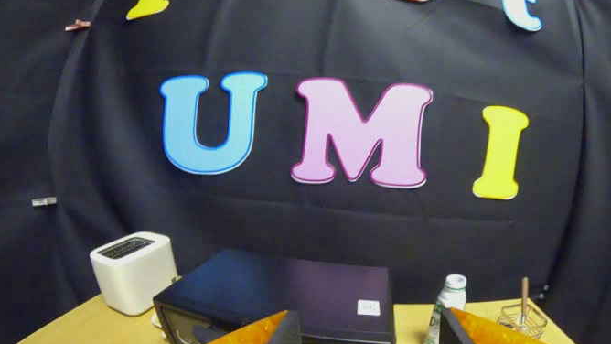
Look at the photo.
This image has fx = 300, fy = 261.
The white pop-up toaster near (132, 272) and the point at (463, 124): which of them is farther from the lens?
The point at (463, 124)

Of the point at (316, 241) and the point at (168, 241), which sits deeper in the scene?
The point at (316, 241)

Which has the larger depth value, the point at (476, 305) or the point at (203, 238)?
The point at (203, 238)

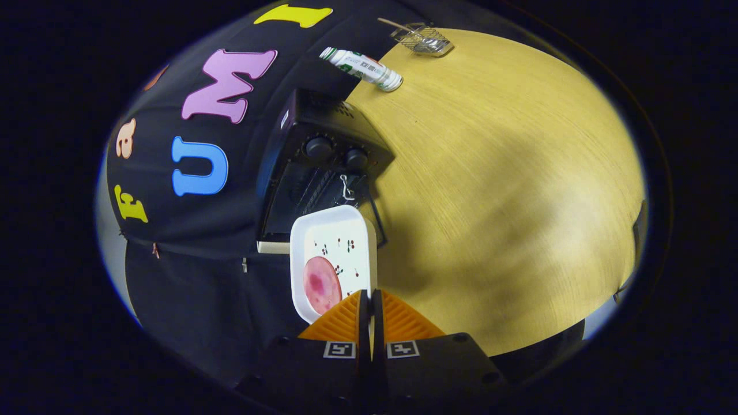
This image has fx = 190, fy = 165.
The light wooden table near (496, 190) and the black toaster oven near (320, 167): which of them is farther from the lens?
The black toaster oven

Of the point at (313, 199) and the point at (318, 276), which sits deeper in the scene?
The point at (313, 199)

Which has the larger depth value, the white square plate near (341, 236) or the point at (443, 114)?
The point at (443, 114)

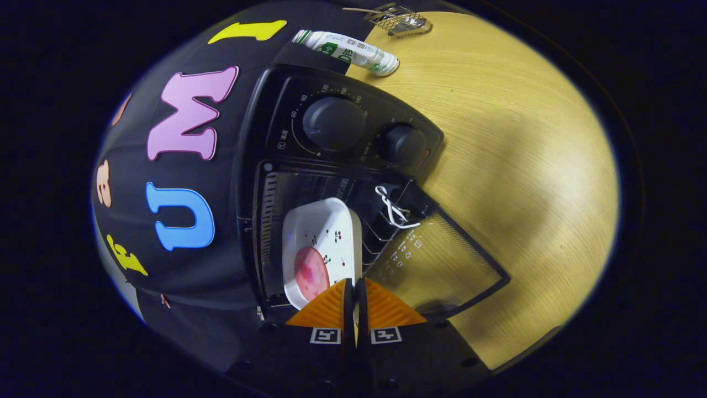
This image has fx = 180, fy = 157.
The rack near (376, 235) and the black oven near (331, 166): which of them is farther from the lens?
The rack

Of the point at (486, 97) and the point at (279, 79), which sits deeper in the scene?
The point at (486, 97)

Which has the larger depth value, the point at (333, 140) or the door near (442, 266)?
The door near (442, 266)

